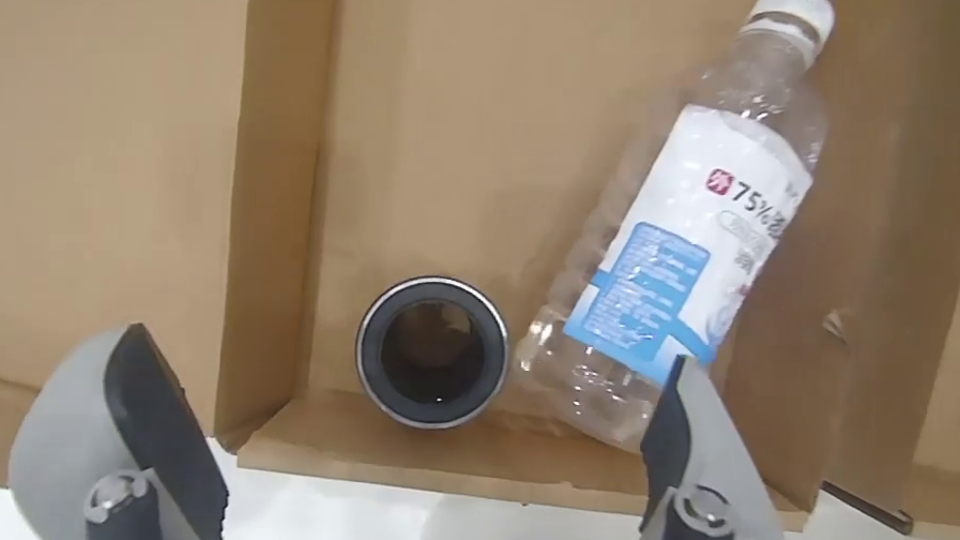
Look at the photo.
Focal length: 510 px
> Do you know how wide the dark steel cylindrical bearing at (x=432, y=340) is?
0.050 meters.
